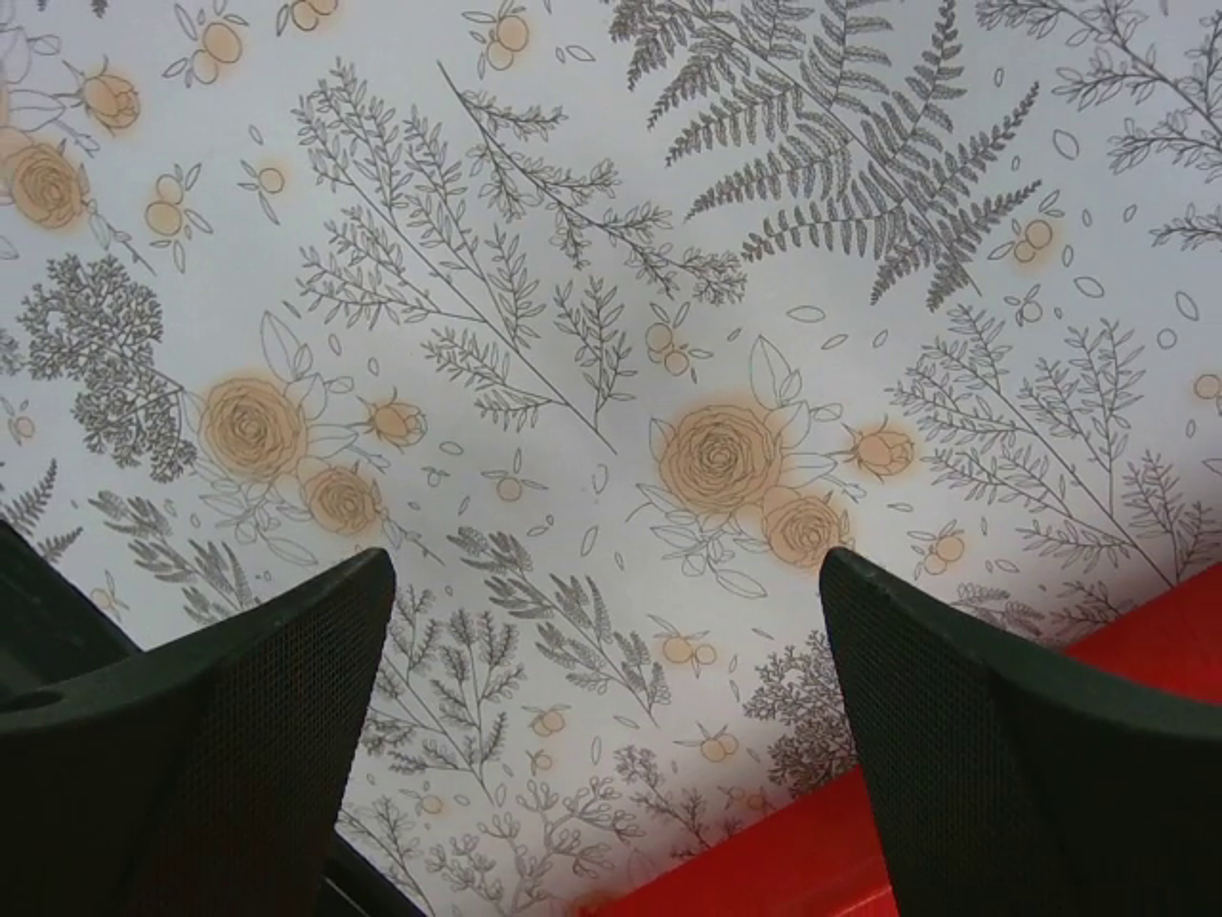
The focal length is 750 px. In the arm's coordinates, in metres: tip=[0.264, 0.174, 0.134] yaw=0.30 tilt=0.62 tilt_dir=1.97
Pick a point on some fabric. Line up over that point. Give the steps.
Fabric: at (608, 310)
Going straight down, the gripper lands at: (633, 434)
Error right in the picture ≈ -0.009 m
Error up in the picture ≈ 0.044 m
Picture right, in the arm's axes = (cos(yaw), sin(yaw)) = (cos(0.30), sin(0.30)) = (0.955, 0.296)
Picture up, in the arm's axes = (-sin(yaw), cos(yaw)) = (-0.296, 0.955)
Move = error right × picture right + error up × picture up = -0.009 × (0.955, 0.296) + 0.044 × (-0.296, 0.955) = (-0.022, 0.039) m
Goal = tip + move = (0.264, 0.174) + (-0.022, 0.039) = (0.242, 0.213) m
Distance to move = √((-0.022)² + 0.039²) = 0.045 m
Lined up before moving (within 0.02 m)? 0.045 ≥ 0.02, so no
